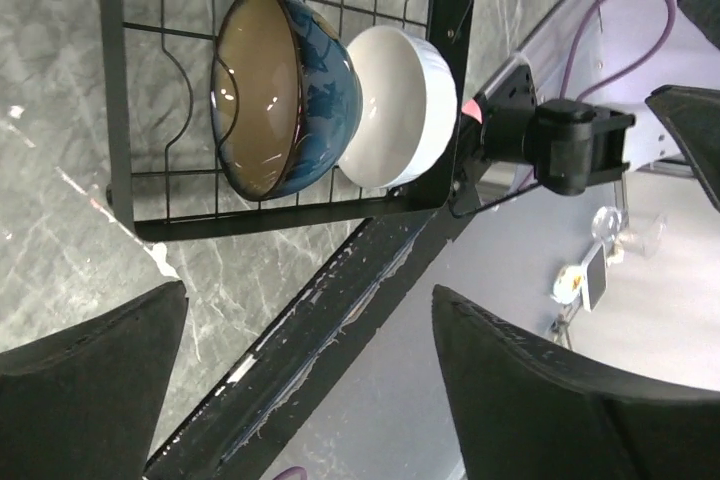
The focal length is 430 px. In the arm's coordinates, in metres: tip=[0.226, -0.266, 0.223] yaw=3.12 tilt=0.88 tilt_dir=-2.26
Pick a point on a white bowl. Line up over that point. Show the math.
White bowl: pixel (395, 149)
Spot straight below the gripper: (144, 209)
Offset right in the image ≈ 0.148 m
Offset up in the image ≈ 0.045 m
Image right, in the arm's axes = (cos(yaw), sin(yaw)) = (cos(3.12), sin(3.12)) = (-1.000, 0.022)
Image up, in the arm's axes = (-sin(yaw), cos(yaw)) = (-0.022, -1.000)
Move = offset right × image right + offset up × image up = 0.148 × (-1.000, 0.022) + 0.045 × (-0.022, -1.000) = (-0.149, -0.042) m
New position = tip + move = (0.226, -0.266) + (-0.149, -0.042) = (0.077, -0.308) m
Distance to move = √((-0.149)² + (-0.042)²) = 0.155 m
Lined up before the move (within 0.02 m)? 0.155 ≥ 0.02, so no
